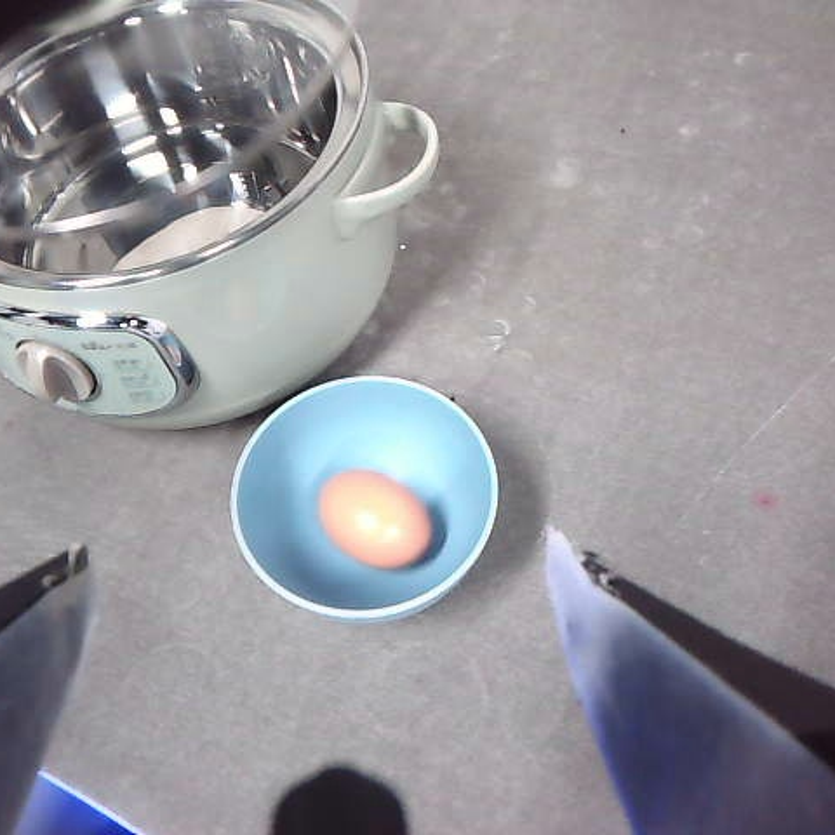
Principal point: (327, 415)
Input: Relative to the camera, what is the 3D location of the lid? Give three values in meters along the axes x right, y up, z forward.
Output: -0.123, 0.175, 0.490
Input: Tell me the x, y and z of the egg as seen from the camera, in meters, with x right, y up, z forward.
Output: 0.021, -0.048, 0.365
